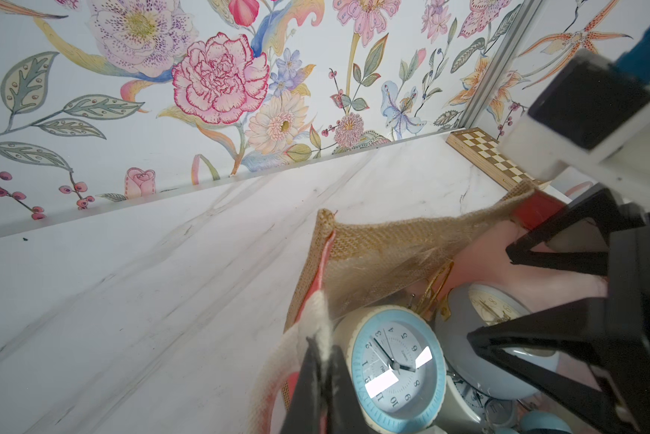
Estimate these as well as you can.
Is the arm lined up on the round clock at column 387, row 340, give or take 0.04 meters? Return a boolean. False
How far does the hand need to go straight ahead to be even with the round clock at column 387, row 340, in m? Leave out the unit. 0.069
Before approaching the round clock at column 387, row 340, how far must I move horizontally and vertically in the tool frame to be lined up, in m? right: 0.047, then down: 0.076
